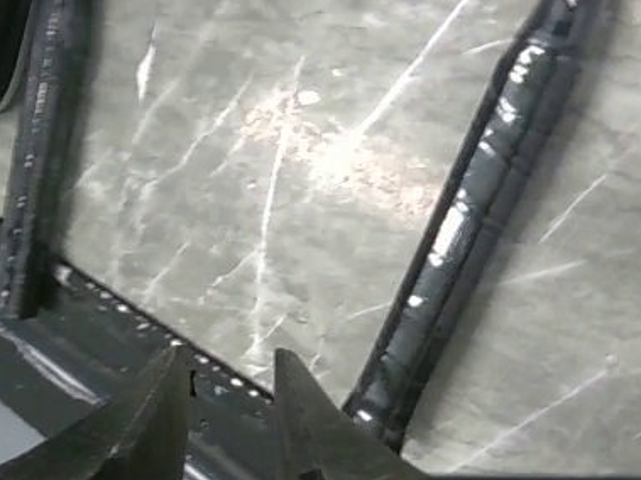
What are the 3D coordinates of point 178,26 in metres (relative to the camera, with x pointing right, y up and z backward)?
(-0.064, 0.095, -0.297)

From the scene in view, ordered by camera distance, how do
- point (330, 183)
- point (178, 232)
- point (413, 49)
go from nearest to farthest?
1. point (413, 49)
2. point (330, 183)
3. point (178, 232)

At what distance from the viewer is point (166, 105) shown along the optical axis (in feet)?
1.01

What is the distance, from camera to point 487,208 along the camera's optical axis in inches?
9.10

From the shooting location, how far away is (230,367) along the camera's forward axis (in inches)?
12.58

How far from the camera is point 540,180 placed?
0.790 feet

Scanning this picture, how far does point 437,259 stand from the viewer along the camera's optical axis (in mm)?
241

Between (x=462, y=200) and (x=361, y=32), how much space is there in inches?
3.06

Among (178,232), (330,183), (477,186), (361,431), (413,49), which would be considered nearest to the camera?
(361,431)

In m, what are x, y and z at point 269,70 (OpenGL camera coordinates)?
(-0.022, 0.070, -0.281)

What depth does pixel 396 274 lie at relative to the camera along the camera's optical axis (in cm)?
27.2

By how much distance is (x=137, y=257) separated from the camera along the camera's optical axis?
0.34 metres

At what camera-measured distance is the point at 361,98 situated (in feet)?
0.87

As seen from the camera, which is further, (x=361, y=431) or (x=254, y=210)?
(x=254, y=210)

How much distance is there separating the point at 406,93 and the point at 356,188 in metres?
0.04

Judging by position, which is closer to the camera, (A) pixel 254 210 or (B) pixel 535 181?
(B) pixel 535 181

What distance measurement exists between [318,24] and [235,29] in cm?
3.9

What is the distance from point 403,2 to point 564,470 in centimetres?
18.4

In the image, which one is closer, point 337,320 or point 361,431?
point 361,431

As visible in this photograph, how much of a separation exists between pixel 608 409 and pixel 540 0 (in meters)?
0.14

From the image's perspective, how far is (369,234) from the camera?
27.4cm

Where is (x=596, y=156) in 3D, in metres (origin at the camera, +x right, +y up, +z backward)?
(0.091, 0.027, -0.232)

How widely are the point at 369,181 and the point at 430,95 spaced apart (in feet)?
0.13
